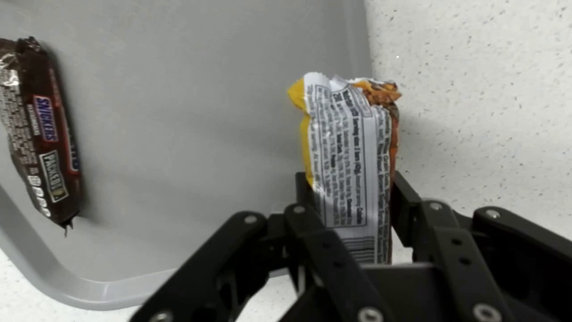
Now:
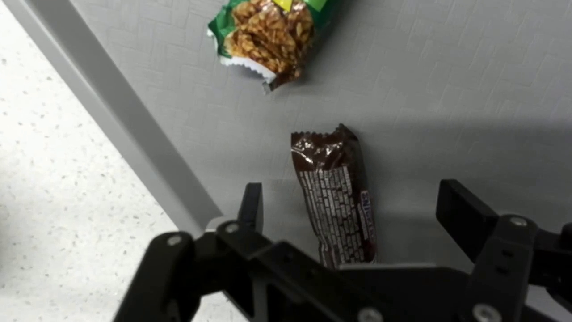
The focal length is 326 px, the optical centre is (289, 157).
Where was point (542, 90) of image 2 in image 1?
[199, 57]
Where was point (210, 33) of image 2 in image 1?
out of view
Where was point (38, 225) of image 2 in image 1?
out of view
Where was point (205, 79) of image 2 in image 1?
out of view
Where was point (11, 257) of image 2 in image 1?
out of view
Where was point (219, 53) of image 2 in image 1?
out of view
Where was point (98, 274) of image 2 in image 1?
out of view
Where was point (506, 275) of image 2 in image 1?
on the gripper
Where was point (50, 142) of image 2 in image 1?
out of view
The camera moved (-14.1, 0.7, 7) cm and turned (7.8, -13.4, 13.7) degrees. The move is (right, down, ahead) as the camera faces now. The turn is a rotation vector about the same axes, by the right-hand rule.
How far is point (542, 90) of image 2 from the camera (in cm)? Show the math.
In image 1: (199, 57)
Lens distortion: small
Without the rotation = (199, 57) rotated by (-7.8, 13.4, -13.7) degrees = (264, 120)
Disparity in x = 264 − 542 = -278 px
Pixels from centre = 264 − 289 = -25 px
Depth = (focal length × move right − pixels from centre × move ahead) ÷ disparity = (326 × (-14.1) − (-25) × 7) ÷ (-278) = (-4596.6 − (-175)) ÷ (-278) = -4421.6 ÷ (-278) = 15.9 cm
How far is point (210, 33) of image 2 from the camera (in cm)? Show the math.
In image 1: out of view, so can't triangulate
Estimated depth ≈ 14.0 cm
